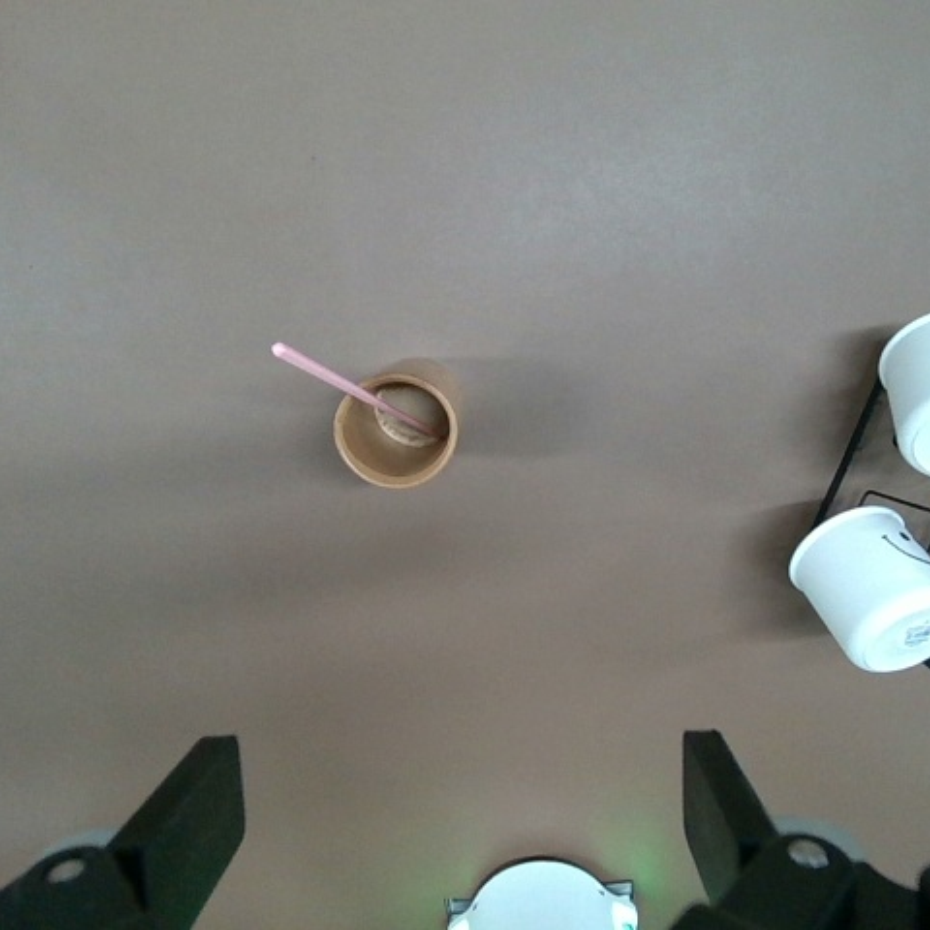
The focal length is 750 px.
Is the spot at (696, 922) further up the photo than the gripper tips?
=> No
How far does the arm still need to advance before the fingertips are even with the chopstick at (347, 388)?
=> 32.5 cm
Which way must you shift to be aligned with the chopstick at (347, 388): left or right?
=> Left
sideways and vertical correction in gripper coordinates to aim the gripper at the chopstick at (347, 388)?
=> Left by 9.2 cm, then up by 7.3 cm
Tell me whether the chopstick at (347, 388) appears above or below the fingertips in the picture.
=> Above
